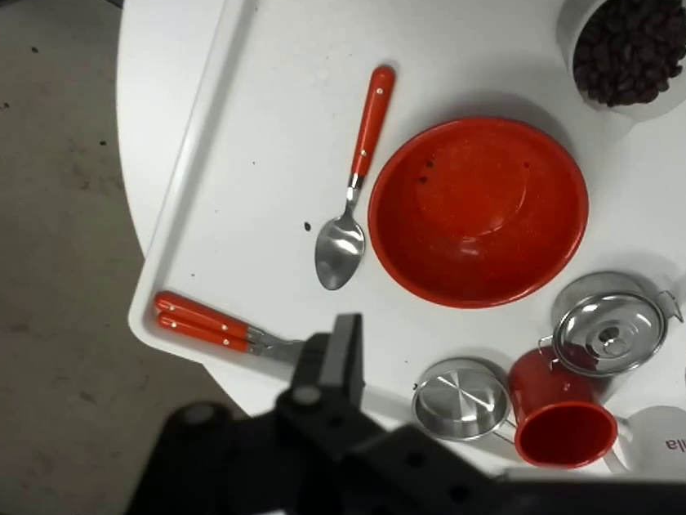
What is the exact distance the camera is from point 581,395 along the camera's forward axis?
1.696ft

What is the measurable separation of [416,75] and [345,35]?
0.189 ft

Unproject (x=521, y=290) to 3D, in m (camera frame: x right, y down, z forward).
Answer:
(0.146, 0.027, 0.476)

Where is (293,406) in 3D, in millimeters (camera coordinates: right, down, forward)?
(-9, 28, 114)

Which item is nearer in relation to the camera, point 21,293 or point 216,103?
point 216,103

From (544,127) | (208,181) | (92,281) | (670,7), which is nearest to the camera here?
(670,7)

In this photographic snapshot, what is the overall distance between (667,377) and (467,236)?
0.920ft

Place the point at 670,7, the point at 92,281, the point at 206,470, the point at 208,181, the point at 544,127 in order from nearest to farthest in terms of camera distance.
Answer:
the point at 206,470 → the point at 670,7 → the point at 544,127 → the point at 208,181 → the point at 92,281

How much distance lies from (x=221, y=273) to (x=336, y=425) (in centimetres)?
46.1

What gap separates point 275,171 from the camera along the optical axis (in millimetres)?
497

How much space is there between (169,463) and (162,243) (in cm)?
44.0

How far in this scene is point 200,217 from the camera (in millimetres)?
527

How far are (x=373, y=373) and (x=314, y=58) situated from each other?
0.318 metres

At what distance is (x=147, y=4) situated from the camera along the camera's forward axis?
1.456 ft

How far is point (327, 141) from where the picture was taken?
0.479 meters

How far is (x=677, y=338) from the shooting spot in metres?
0.554

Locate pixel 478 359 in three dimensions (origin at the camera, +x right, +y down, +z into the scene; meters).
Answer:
(0.137, 0.103, 0.594)

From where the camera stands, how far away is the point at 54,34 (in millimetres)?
1261

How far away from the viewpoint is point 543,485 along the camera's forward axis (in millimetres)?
93

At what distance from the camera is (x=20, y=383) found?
70.53 inches

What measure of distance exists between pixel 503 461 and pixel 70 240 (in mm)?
1228

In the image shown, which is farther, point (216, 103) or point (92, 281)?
point (92, 281)

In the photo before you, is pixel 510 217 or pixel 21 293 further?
pixel 21 293
